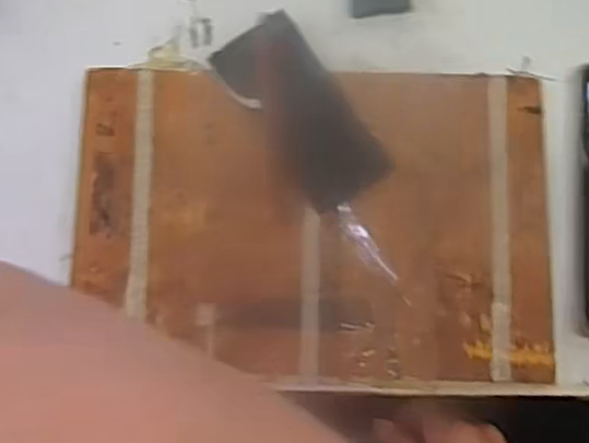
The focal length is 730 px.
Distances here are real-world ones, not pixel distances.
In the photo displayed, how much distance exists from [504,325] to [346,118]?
0.146 meters

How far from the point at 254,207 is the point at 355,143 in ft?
0.230

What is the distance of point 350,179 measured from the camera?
1.393 ft

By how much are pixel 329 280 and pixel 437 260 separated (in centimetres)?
6.2

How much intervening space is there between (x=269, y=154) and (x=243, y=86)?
0.146ft

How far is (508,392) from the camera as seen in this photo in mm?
412

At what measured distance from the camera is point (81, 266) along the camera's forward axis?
1.370ft

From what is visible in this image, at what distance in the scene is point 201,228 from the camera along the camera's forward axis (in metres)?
0.423

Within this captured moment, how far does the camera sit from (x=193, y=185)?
0.426m

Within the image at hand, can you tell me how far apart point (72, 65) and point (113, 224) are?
10.7 centimetres

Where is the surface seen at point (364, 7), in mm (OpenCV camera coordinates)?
(44, -136, 461)

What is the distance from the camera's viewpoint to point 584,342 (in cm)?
42.4

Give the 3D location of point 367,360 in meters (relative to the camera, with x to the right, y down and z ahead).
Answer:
(0.041, 0.078, 0.416)

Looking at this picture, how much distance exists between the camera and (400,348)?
41.6cm

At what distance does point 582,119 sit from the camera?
0.442 meters

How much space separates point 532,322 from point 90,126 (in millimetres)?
281

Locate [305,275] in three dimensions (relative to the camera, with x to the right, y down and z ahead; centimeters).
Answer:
(0.6, 3.0, 41.9)

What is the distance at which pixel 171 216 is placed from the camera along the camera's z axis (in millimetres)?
425
